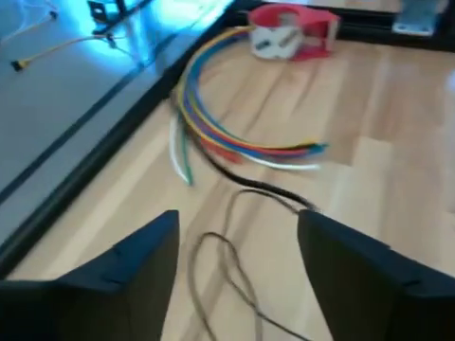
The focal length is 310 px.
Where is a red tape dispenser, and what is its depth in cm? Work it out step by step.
Pixel: (292, 34)
Edge pixels: (251, 30), (335, 34)
Apparent span = √((335 − 251)² + (34 − 30)²) = 84 px
Real span ≈ 12.6 cm
Distance from the camera = focal length × real span / apparent span = 310 × 12.6 / 84 = 46.5 cm
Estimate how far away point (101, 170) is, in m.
0.384
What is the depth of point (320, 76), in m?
0.453
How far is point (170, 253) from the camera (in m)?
0.088
